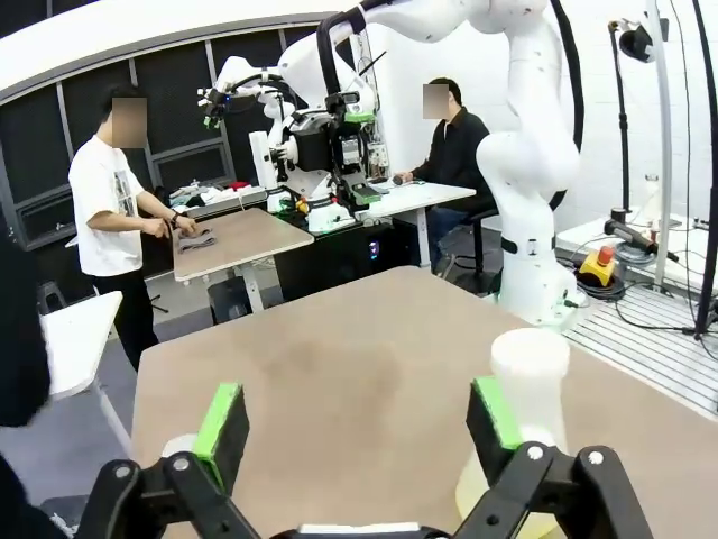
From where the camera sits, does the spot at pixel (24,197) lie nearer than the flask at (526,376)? Nope
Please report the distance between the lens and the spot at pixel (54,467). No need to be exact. Roughly 153 cm
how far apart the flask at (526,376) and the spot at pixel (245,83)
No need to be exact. Roughly 181 cm
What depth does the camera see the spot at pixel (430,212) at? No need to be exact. Roughly 243 cm
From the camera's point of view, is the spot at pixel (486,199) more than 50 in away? Yep
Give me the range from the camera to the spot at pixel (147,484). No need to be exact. Roughly 9 cm
